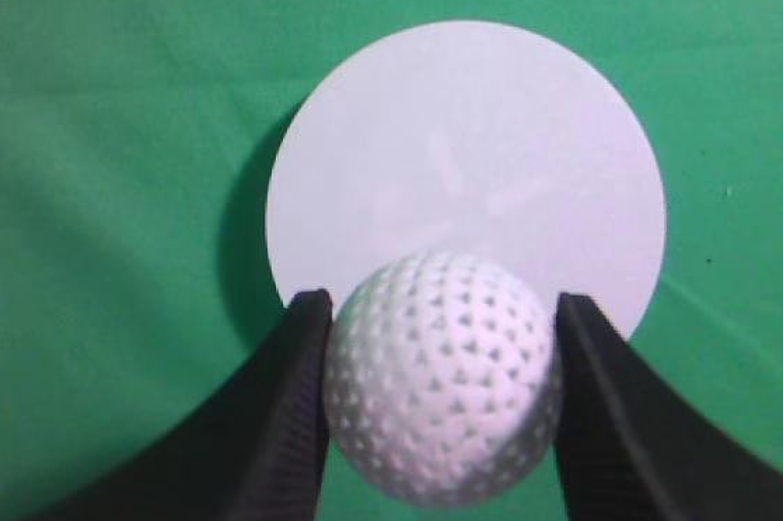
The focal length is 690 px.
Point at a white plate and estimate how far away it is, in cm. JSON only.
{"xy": [464, 168], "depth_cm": 21.7}
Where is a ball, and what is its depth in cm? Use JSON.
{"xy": [444, 394], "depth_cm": 9.6}
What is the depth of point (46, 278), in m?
0.230
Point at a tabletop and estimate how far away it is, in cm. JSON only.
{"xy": [115, 65], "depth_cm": 23.7}
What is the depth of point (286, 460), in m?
0.082
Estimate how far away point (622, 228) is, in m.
0.214
